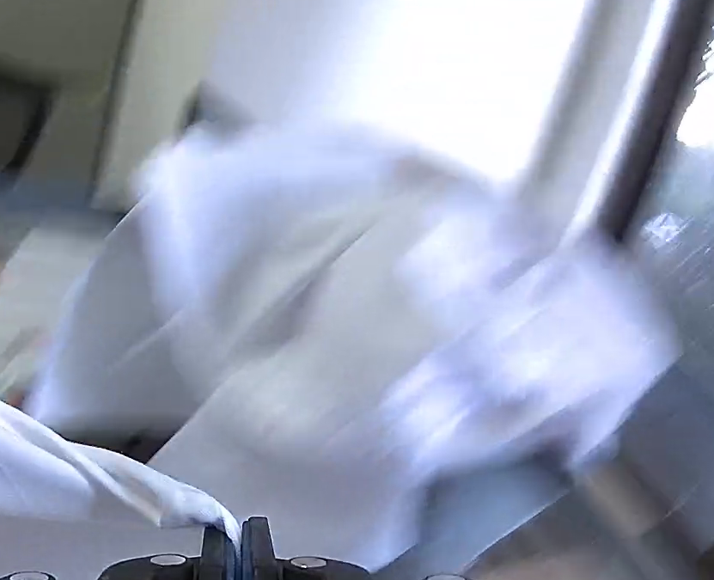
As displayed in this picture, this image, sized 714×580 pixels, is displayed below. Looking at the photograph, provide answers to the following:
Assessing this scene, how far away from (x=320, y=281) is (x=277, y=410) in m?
0.076

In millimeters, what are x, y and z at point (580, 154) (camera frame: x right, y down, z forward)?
(579, -355, 1556)

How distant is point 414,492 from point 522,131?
53.54 inches

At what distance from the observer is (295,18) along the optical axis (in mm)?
1164

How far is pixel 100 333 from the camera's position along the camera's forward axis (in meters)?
0.423

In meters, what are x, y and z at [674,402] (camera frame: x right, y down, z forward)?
(0.675, 0.205, 1.212)

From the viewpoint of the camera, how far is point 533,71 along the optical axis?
4.853 feet

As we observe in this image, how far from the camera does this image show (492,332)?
1.147 feet

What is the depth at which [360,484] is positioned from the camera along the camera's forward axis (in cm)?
33.9

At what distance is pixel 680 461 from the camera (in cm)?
115.0

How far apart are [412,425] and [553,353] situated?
9.6 cm

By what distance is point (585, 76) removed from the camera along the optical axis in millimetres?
1531

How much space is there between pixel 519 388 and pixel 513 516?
8.2cm

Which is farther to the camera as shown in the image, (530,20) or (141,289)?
(530,20)

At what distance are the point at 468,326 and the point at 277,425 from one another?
11.7cm

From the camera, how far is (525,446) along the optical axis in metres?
0.354

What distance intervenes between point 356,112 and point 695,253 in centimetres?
81.4

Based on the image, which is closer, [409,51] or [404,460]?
[404,460]

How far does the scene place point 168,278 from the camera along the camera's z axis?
15.49 inches

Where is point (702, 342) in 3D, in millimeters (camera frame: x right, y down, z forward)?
(759, 84, 1250)

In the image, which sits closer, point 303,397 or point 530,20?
point 303,397
